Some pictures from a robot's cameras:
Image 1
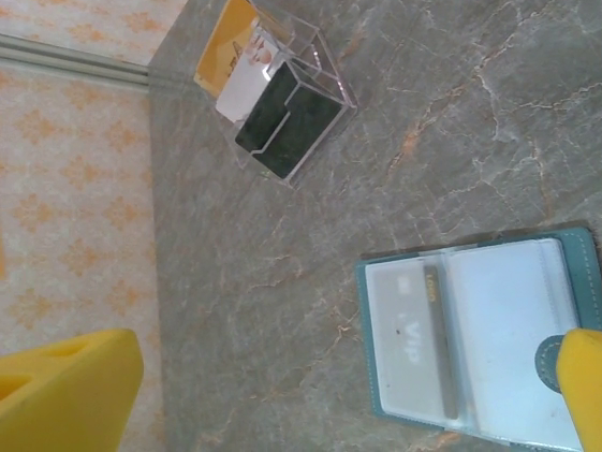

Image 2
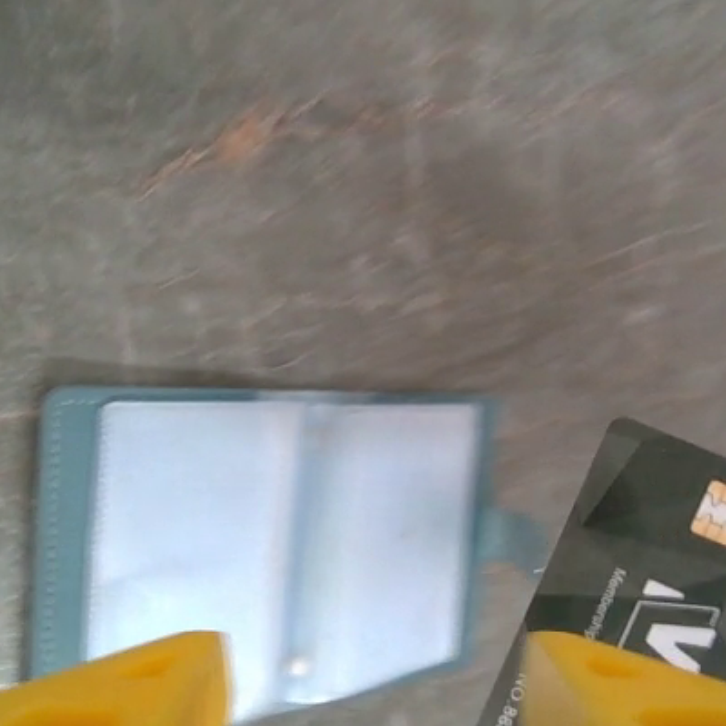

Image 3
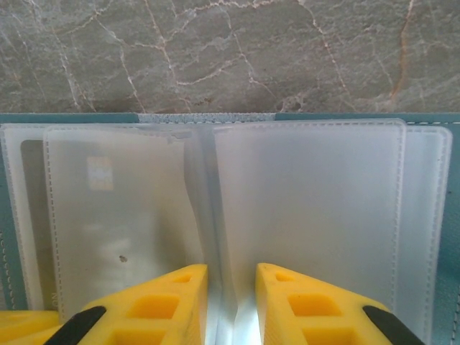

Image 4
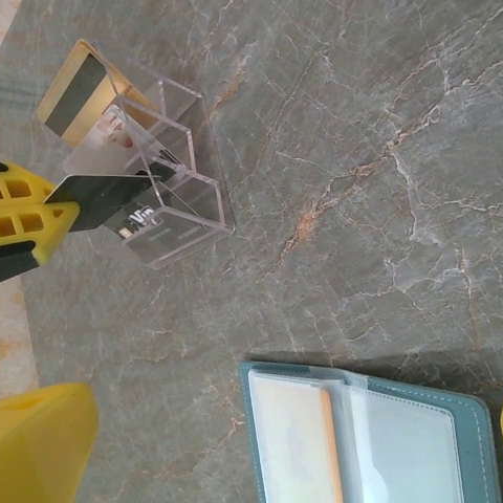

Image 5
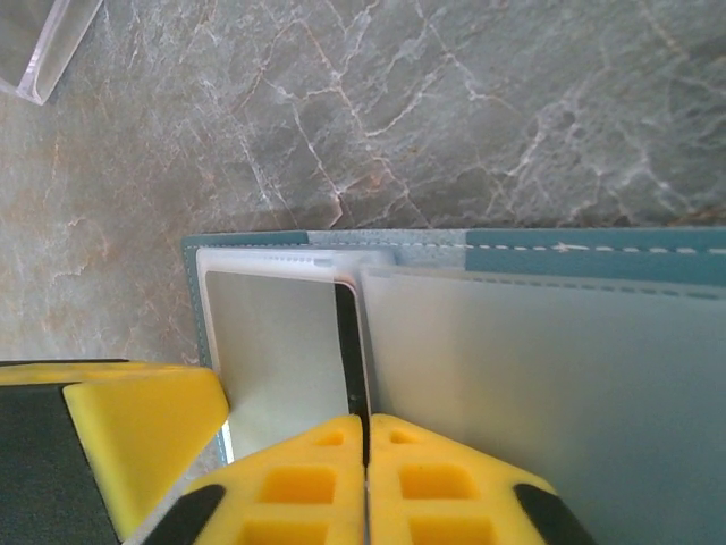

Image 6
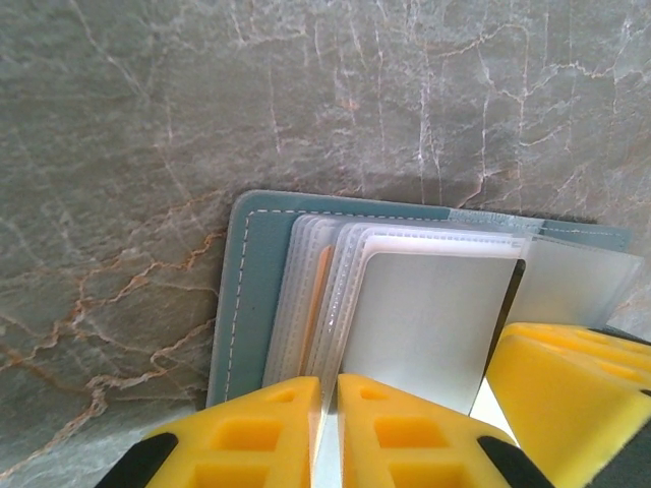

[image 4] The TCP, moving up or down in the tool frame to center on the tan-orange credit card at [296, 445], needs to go 12.5 cm down.
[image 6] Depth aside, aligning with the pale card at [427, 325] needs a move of 2.6 cm to the right and 0.8 cm up.
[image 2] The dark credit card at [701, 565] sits 13.8 cm from the camera.
